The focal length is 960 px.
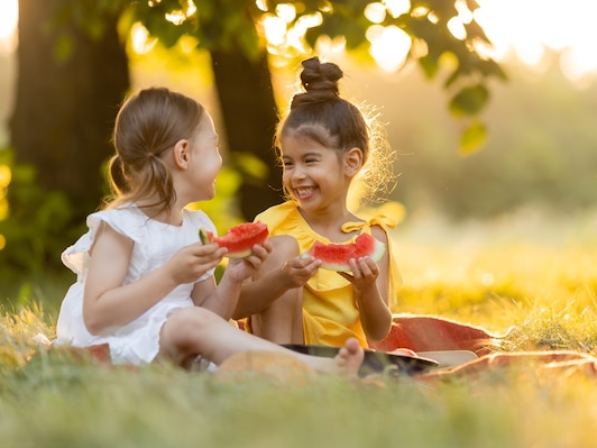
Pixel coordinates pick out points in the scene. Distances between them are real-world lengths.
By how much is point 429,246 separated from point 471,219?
547 inches

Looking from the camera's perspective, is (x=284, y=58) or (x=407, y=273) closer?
(x=284, y=58)

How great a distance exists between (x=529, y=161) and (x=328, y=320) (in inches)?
1138

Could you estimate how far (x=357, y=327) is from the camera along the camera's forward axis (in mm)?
4432

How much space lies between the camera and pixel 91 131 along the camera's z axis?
8169 millimetres

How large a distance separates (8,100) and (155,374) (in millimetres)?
30352

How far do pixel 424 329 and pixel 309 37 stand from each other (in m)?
1.73

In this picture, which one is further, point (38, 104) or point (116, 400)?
point (38, 104)

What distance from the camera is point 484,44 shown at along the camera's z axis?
17.8ft

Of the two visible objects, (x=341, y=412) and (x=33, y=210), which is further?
(x=33, y=210)

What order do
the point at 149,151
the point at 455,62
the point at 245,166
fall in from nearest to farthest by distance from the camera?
the point at 149,151
the point at 455,62
the point at 245,166

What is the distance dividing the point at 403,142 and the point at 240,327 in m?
29.2

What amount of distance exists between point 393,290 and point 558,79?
3127 cm

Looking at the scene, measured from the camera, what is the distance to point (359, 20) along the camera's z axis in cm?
535

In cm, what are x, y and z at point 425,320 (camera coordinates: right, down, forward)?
(67, 51, 504)

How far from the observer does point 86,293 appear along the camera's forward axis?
12.3ft

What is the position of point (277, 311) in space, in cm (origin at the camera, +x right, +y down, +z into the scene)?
(-9, 39, 421)

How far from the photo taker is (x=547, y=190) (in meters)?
32.4

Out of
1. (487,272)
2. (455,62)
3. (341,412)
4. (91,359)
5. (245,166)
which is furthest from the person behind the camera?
(487,272)

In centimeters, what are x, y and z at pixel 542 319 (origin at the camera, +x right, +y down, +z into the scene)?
(122, 48, 479)

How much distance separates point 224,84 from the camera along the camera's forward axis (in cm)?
794

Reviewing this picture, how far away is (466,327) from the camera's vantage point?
496cm

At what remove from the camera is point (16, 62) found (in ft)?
28.5
